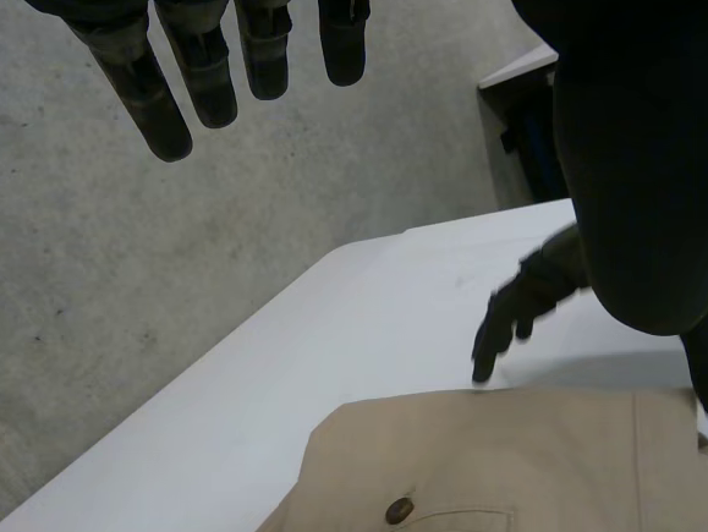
From the lens, the tan garment located at 515,477 is about 27 cm away.
The depth at point 494,190 is 169 cm.
In camera coordinates, point 14,334 has a depth of 57 cm.
